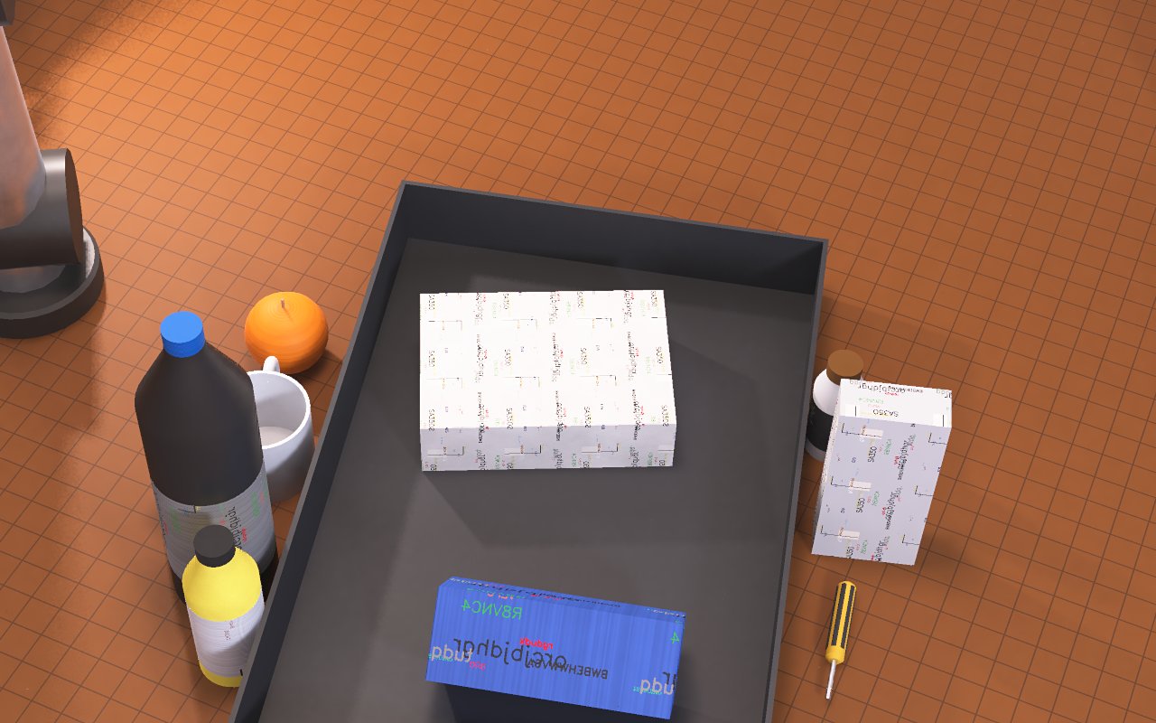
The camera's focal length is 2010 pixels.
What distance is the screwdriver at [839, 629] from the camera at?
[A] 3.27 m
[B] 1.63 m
B
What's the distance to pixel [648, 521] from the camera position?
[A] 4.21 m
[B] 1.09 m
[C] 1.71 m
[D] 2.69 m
C
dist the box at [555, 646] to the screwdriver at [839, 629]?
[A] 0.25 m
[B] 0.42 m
A
